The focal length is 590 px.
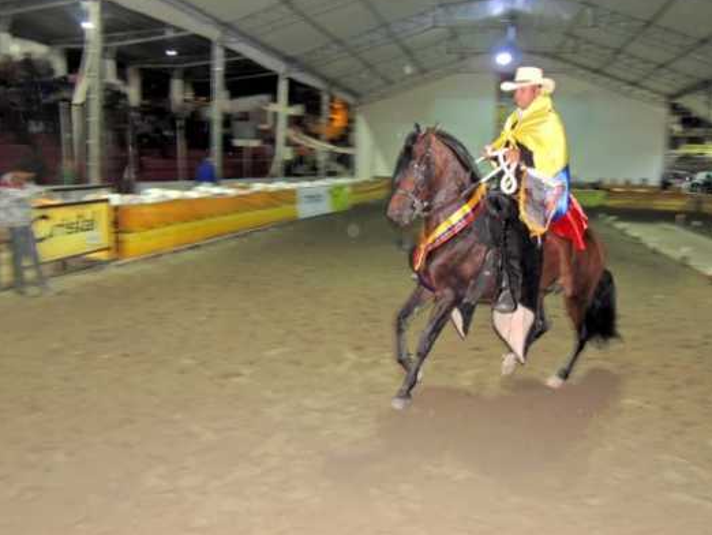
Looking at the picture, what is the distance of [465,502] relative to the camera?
3386mm

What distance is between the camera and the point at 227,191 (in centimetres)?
1483

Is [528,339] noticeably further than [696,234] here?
No

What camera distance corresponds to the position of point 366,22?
21.5m

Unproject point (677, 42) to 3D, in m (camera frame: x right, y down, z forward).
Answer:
(12.19, -8.52, 21.78)

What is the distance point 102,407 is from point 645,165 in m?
34.0

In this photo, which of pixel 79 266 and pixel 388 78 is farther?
pixel 388 78

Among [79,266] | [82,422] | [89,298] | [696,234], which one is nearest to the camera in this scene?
[82,422]

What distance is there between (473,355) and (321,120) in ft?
80.8

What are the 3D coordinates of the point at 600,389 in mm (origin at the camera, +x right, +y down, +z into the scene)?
(2168, 1080, 5170)

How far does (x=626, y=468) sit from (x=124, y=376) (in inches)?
162

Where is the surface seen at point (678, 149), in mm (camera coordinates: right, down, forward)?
(19167, -7008, 34221)

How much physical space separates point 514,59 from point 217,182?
52.5ft

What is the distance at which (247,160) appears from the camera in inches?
921

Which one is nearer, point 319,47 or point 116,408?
point 116,408

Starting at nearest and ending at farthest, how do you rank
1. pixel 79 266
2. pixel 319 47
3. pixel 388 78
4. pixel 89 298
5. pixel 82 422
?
pixel 82 422, pixel 89 298, pixel 79 266, pixel 319 47, pixel 388 78

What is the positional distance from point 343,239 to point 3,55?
11.2m

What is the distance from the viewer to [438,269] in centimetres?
462

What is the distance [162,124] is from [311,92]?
11.0 m

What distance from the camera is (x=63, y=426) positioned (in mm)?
4314

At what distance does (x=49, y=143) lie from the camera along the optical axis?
15.8 m

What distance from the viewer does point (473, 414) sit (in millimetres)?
4632

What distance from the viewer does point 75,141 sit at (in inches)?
516
